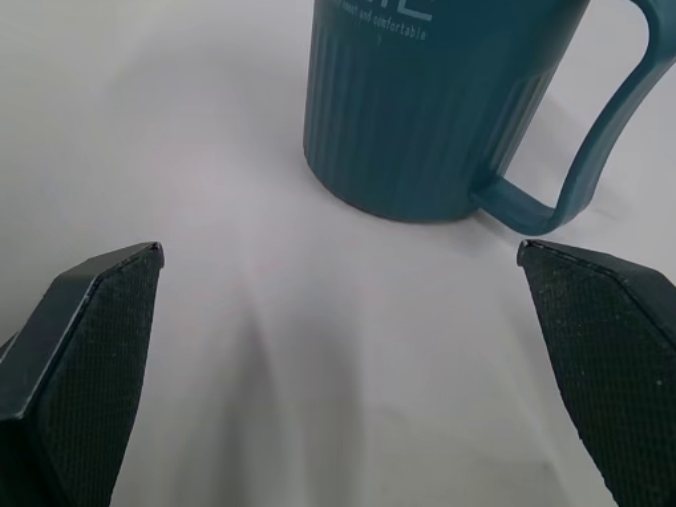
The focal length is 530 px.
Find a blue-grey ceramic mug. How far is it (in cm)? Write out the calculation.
Pixel: (437, 63)
Edge pixels: (309, 55), (656, 83)
Apparent size = √((656 - 309)² + (83 - 55)²) = 348 px
Physical size ≈ 9.3 cm
Distance = focal length × physical size / apparent size = 530 × 9.3 / 348 = 14.2 cm
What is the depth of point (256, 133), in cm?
20.0
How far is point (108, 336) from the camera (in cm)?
7.4
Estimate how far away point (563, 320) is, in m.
0.085
